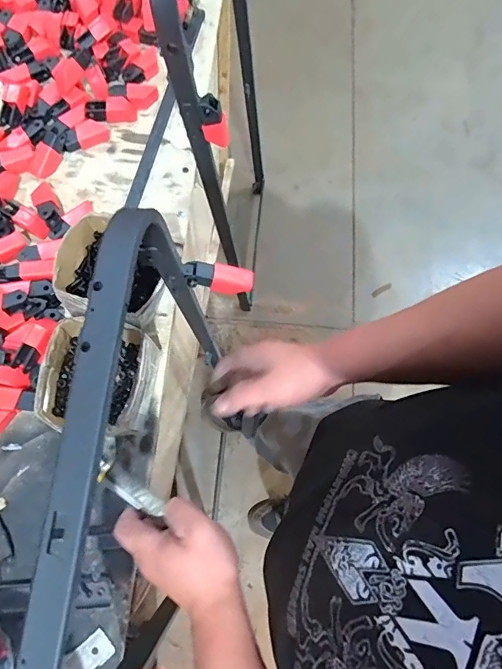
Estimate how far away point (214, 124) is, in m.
0.654
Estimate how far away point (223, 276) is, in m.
0.537
